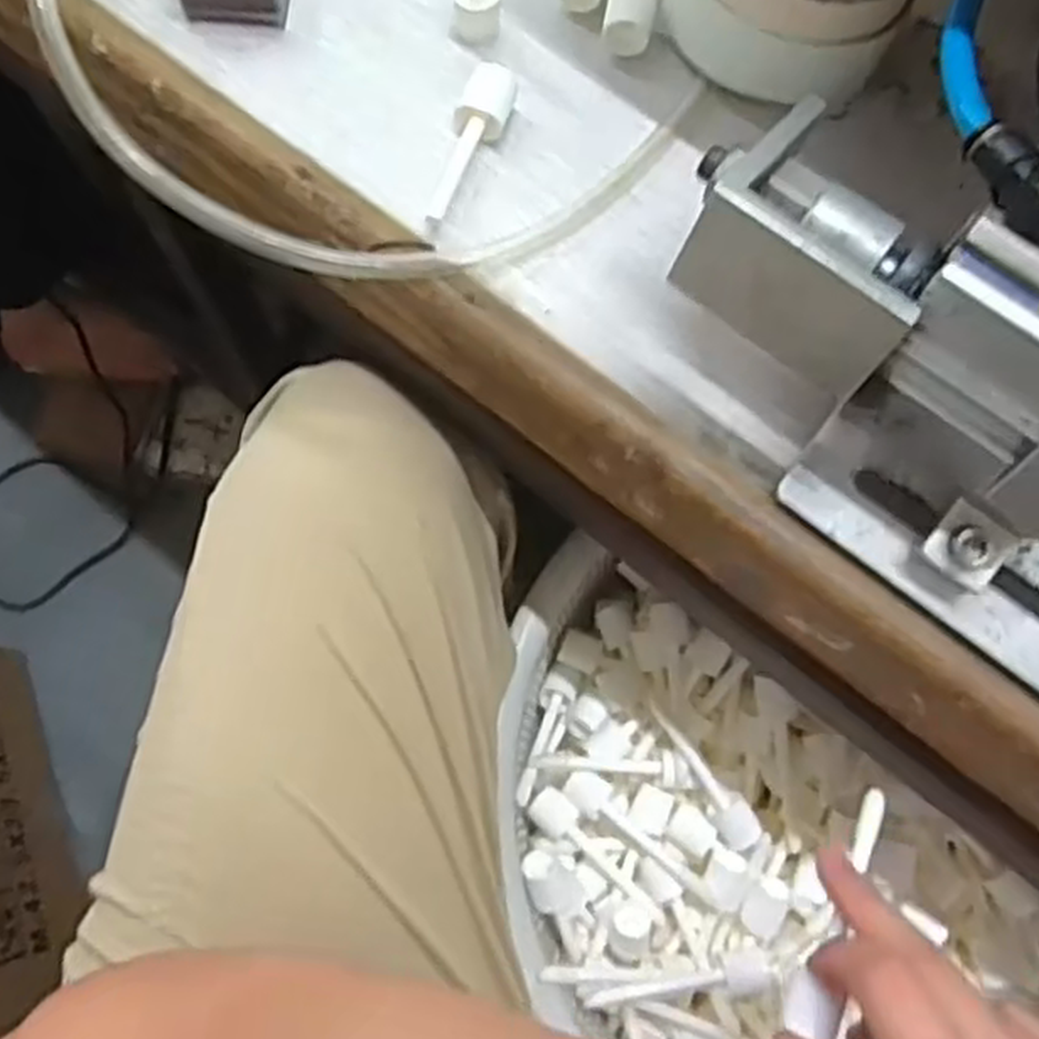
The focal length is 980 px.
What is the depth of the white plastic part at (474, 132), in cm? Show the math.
Opposite edges: (498, 63), (430, 235)
Real span ≈ 6.7 cm
Span in pixels = sqrt((498 - 430)^2 + (235 - 63)^2) = 185 px
Depth = focal length * real span / span in pixels = 980 * 6.7 / 185 = 35.5 cm
